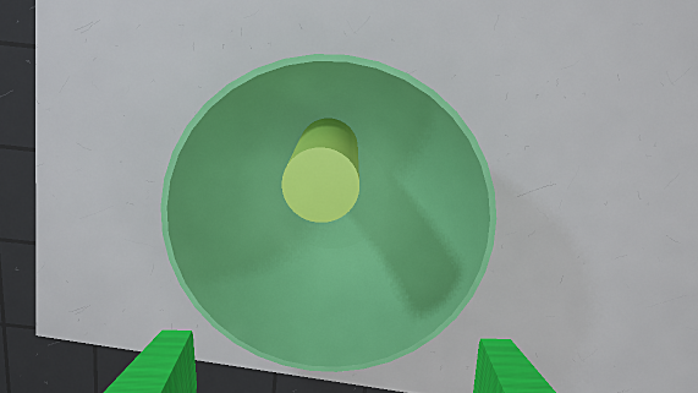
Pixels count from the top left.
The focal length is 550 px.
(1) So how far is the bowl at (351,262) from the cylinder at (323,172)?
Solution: The distance is about 108 mm.
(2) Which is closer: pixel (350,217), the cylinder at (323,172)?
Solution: Closer: the cylinder at (323,172)
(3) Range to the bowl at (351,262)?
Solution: 318 mm from the camera.
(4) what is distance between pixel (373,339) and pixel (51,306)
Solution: I get 202 mm.
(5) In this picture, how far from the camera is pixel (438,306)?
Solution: It's about 283 mm away.
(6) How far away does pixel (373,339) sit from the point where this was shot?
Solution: That's 292 mm.
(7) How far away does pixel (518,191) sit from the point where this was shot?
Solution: Around 312 mm.
